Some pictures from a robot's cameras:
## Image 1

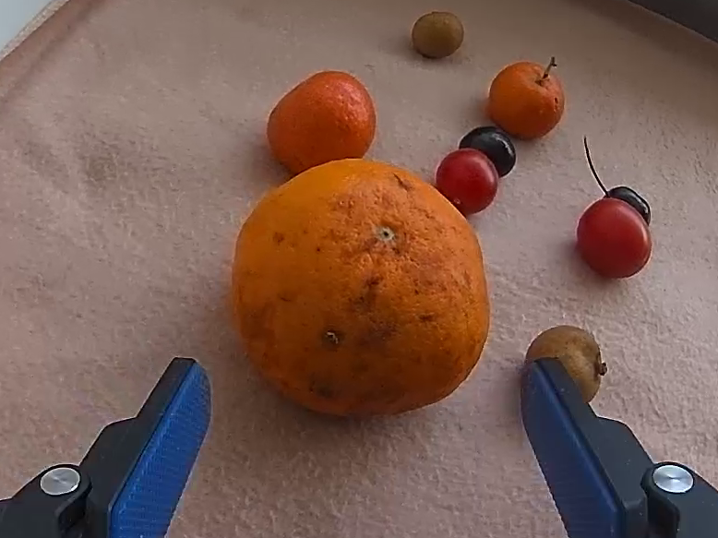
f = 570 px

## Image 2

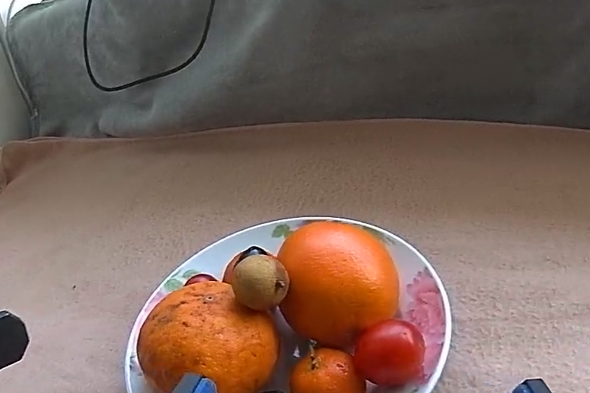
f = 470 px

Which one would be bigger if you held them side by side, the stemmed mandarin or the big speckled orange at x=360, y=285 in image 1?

The big speckled orange

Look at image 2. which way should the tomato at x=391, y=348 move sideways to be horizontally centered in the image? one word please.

Left

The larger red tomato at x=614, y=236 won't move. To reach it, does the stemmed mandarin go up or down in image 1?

Down

